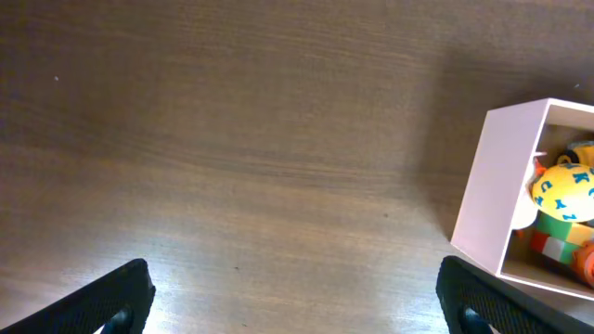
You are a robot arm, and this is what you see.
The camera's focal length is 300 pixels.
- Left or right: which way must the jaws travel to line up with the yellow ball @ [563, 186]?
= right
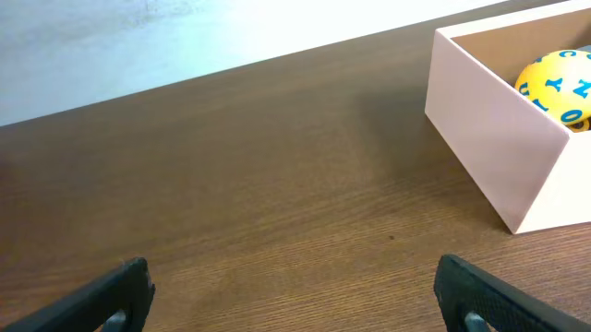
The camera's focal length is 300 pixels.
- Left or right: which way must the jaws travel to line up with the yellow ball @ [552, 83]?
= right
